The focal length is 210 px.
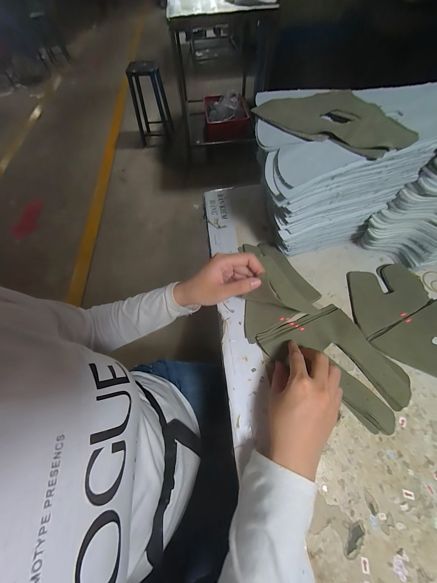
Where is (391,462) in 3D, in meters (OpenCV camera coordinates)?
(0.208, 0.206, 0.250)

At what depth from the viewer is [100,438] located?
0.576 feet

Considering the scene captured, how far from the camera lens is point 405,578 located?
20.7 centimetres

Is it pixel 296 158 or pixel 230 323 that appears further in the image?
pixel 230 323

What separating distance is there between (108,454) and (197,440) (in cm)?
23.6

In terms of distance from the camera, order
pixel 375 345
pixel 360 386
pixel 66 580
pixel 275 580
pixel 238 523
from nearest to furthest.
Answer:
pixel 66 580 → pixel 275 580 → pixel 238 523 → pixel 360 386 → pixel 375 345

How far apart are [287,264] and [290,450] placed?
280 mm

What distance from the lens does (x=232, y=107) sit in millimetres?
2029

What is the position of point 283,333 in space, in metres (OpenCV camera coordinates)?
(0.099, 0.065, 0.318)

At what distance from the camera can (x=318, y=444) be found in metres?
0.208

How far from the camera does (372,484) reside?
0.795ft

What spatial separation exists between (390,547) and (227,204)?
55.6cm

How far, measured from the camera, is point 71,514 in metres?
0.143

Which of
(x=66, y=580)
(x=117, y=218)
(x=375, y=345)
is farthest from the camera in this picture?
(x=117, y=218)

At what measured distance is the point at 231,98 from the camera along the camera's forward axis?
6.929 ft

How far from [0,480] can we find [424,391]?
44.1 centimetres

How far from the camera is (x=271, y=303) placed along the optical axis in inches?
13.48

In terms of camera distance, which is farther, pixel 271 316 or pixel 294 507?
pixel 271 316

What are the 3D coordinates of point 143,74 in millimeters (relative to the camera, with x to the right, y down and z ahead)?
(-665, -1928, 1847)

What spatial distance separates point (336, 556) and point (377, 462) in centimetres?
10.4

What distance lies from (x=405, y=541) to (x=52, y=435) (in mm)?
362

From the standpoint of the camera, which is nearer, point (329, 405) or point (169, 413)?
point (329, 405)

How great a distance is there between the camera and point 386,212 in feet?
1.039
